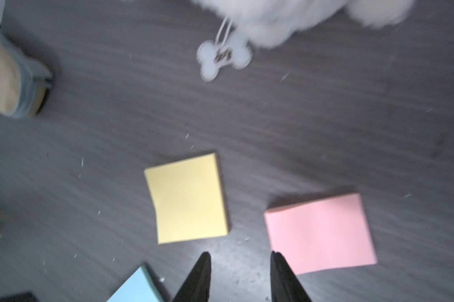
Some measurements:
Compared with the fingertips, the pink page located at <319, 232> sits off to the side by 5.9cm right.
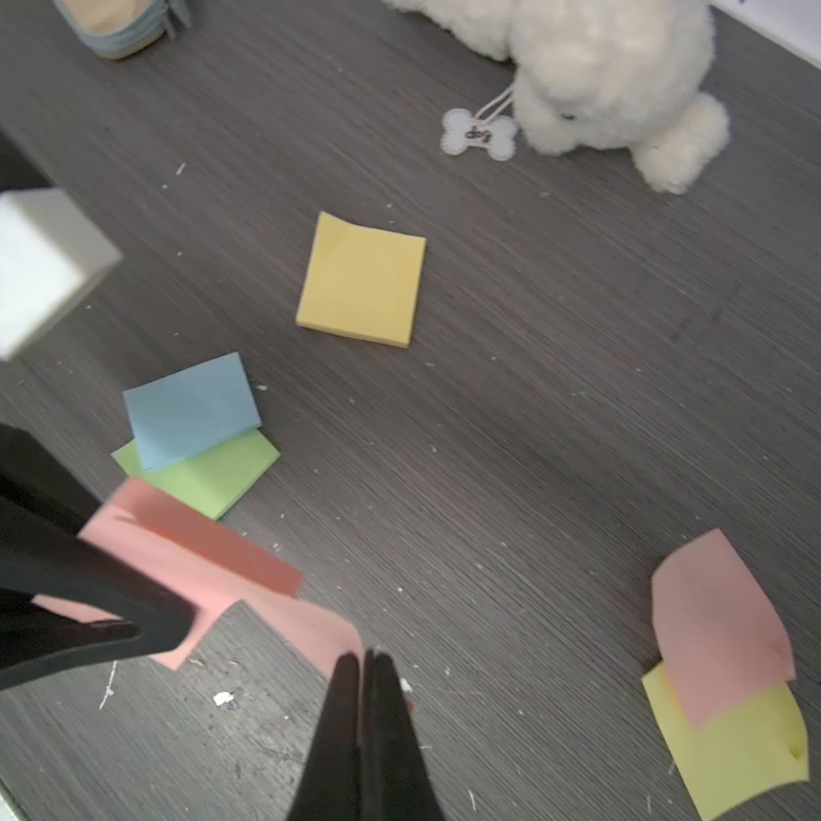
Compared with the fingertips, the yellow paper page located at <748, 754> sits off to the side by 20.0cm right.
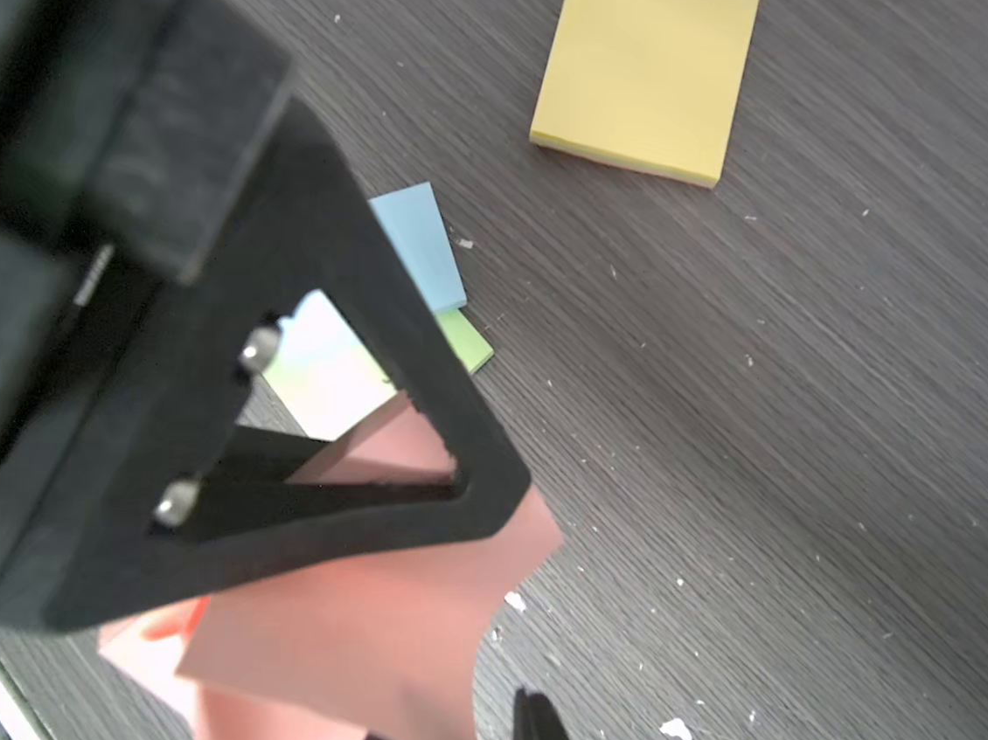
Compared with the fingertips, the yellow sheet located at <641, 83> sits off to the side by 6.4cm right.
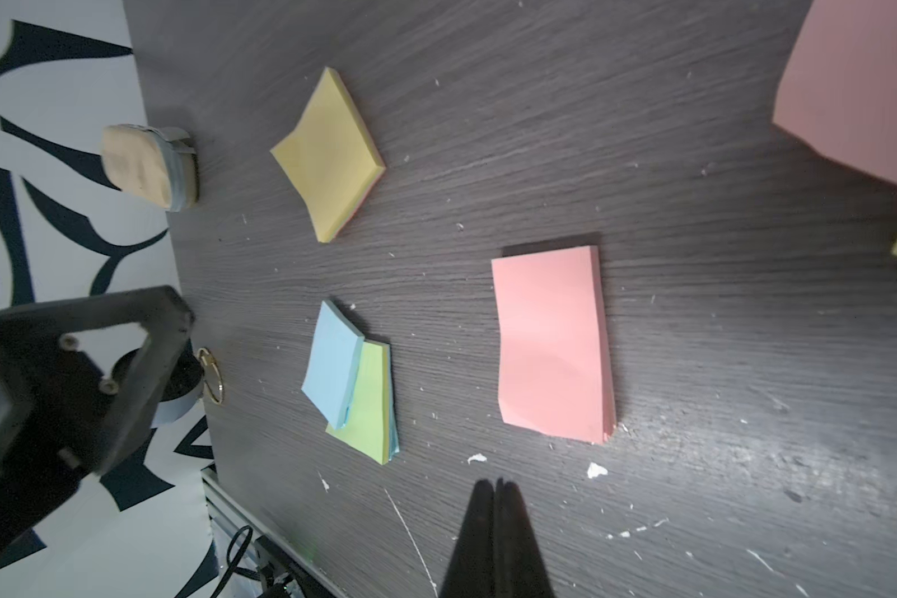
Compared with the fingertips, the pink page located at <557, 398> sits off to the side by 2.4cm right.
